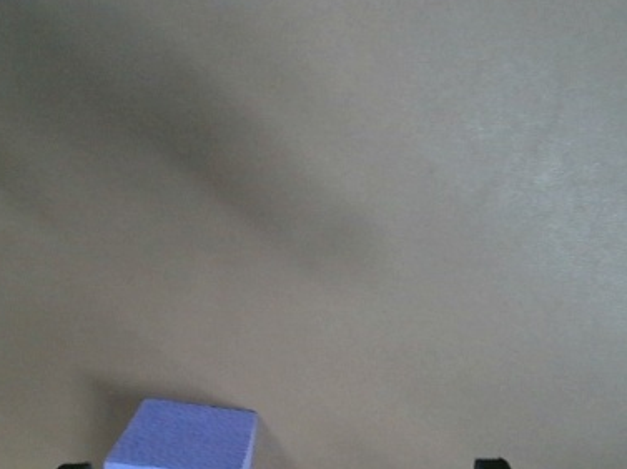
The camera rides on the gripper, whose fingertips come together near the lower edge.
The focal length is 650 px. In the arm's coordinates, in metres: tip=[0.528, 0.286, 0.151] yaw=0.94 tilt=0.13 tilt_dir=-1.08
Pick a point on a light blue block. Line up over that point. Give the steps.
Light blue block: pixel (178, 464)
Spot straight below the gripper: (320, 284)
Gap right in the picture: about -0.060 m
Gap up in the picture: about -0.066 m
Picture right, in the arm's axes = (cos(yaw), sin(yaw)) = (cos(0.94), sin(0.94)) = (0.590, 0.808)
Picture up, in the arm's axes = (-sin(yaw), cos(yaw)) = (-0.808, 0.590)
Move = gap right * picture right + gap up * picture up = -0.060 * (0.590, 0.808) + (-0.066) * (-0.808, 0.590) = (0.018, -0.087) m
Target = tip + move = (0.528, 0.286) + (0.018, -0.087) = (0.546, 0.199) m
Length of the move = sqrt(0.018^2 + (-0.087)^2) = 0.089 m
Already lined up (within 0.02 m)? 0.089 >= 0.02, so no
